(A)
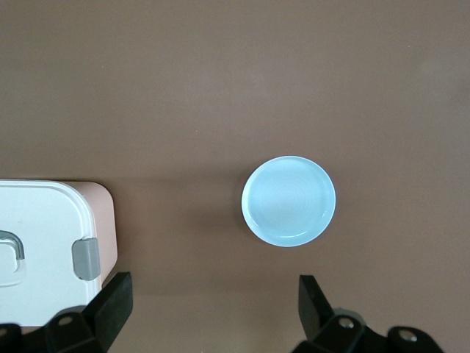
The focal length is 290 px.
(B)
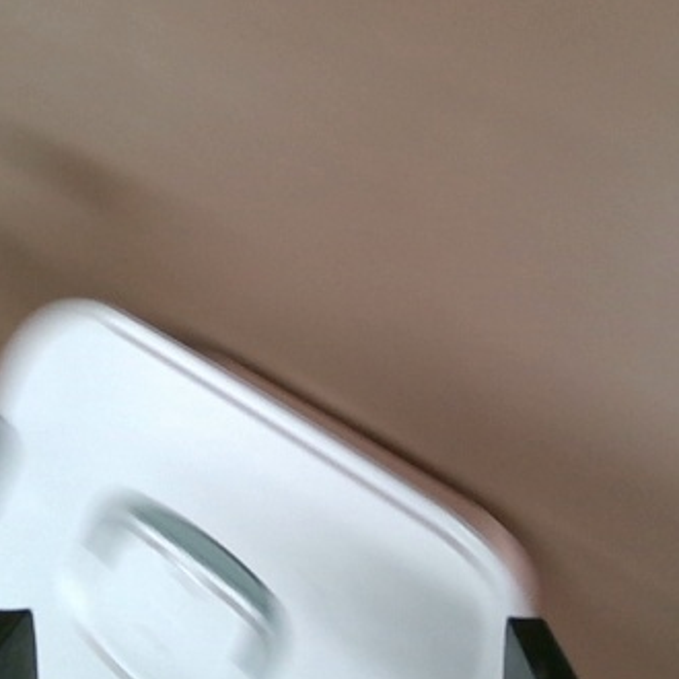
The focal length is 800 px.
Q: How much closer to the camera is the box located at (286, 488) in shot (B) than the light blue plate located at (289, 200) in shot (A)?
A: 19.8 cm
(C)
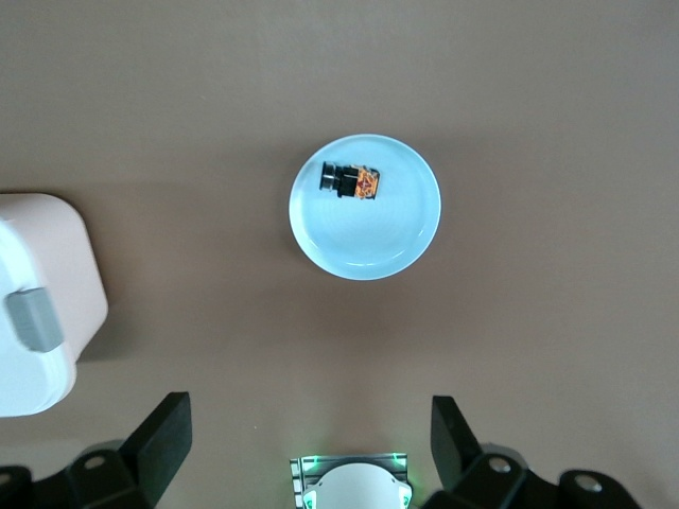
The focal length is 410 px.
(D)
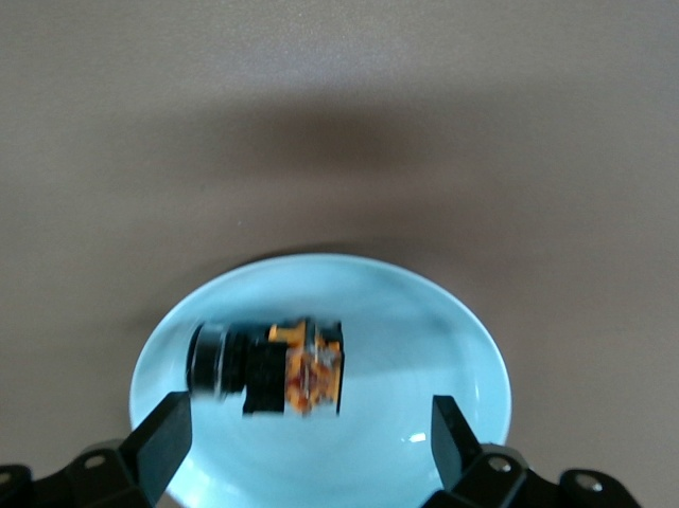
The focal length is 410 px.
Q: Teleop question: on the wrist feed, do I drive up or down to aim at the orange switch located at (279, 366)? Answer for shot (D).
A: up
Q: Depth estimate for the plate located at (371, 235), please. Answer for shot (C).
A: 53.4 cm
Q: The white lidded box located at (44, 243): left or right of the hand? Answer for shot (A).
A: left
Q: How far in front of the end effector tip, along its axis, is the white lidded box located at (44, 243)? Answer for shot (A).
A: 26.2 cm
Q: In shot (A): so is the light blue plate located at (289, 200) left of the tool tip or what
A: no
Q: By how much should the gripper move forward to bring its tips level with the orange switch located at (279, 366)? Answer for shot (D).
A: 1.5 cm
